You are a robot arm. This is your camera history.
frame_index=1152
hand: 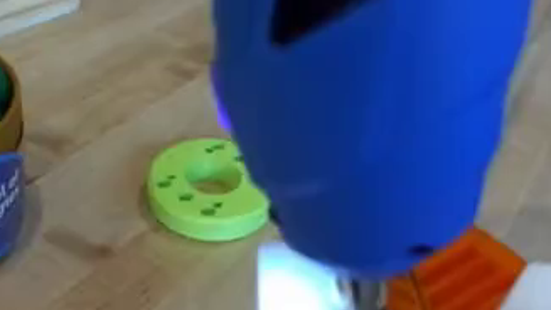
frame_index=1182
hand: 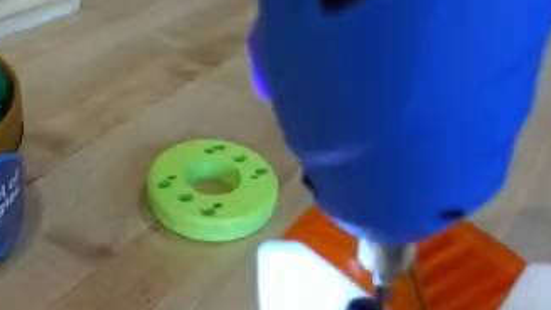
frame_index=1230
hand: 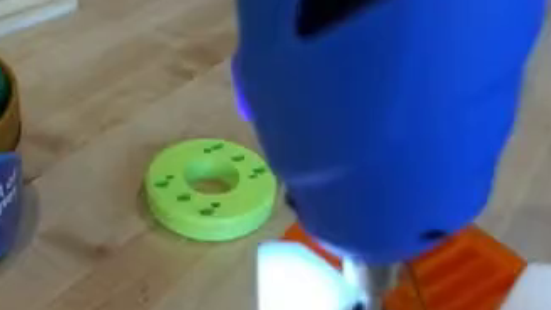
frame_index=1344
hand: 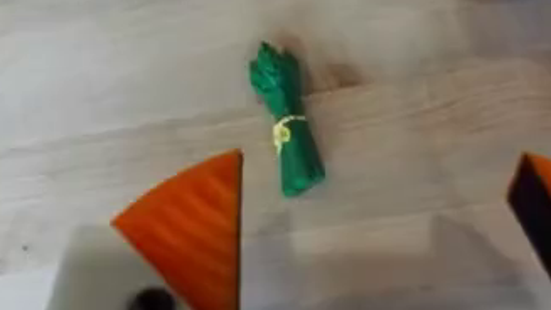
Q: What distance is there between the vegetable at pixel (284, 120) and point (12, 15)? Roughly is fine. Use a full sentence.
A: The distance from the vegetable at pixel (284, 120) to point (12, 15) is 25 cm.
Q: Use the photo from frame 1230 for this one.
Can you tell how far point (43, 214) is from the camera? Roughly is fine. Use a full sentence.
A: As far as I can tell, point (43, 214) is 40 cm from the camera.
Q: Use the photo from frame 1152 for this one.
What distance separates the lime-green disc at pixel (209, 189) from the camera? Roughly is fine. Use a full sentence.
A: The depth of the lime-green disc at pixel (209, 189) is 43 cm.
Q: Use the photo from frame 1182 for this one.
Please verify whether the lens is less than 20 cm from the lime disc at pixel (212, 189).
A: No
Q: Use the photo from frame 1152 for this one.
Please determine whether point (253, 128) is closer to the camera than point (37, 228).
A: Yes
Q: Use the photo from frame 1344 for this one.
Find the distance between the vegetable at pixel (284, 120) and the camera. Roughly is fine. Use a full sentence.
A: From the lens, the vegetable at pixel (284, 120) is about 42 cm away.
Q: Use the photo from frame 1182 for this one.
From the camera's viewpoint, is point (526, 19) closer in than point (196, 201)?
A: Yes
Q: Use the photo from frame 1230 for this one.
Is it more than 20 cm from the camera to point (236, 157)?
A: Yes
